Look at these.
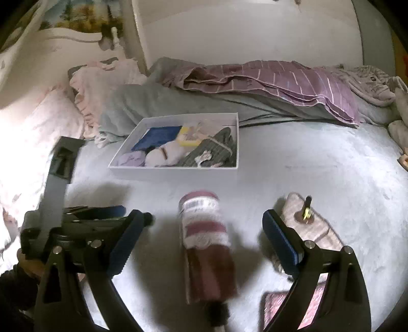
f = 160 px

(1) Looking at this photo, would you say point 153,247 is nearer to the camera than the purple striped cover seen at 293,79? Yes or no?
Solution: Yes.
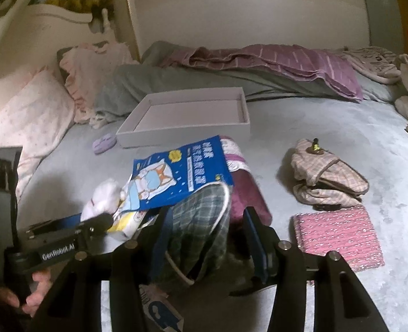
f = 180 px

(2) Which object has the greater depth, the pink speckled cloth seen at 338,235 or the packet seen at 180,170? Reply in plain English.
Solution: It would be the packet.
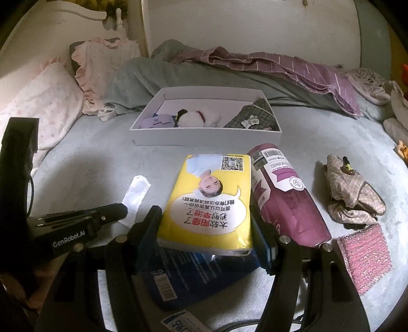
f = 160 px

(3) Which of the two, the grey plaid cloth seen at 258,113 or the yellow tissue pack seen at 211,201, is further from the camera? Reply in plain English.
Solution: I think the grey plaid cloth.
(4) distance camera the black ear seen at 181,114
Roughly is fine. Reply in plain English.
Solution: The depth is 276 mm.
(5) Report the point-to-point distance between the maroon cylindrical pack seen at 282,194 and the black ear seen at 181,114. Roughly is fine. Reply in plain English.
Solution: That's roughly 223 mm.
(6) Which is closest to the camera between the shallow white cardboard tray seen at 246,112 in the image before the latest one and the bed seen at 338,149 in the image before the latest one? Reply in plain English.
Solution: The bed.
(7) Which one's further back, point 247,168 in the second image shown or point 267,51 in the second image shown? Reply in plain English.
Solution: Point 267,51 in the second image shown.
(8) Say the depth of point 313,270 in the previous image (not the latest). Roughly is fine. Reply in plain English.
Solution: Roughly 60 mm from the viewpoint.
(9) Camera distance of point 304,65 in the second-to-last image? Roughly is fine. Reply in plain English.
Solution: 396 mm or so.
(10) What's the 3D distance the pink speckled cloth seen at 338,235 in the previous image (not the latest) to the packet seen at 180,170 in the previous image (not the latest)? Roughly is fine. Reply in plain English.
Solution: My estimate is 181 mm.
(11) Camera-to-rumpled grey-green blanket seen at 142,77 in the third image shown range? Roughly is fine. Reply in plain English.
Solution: I'd estimate 376 mm.
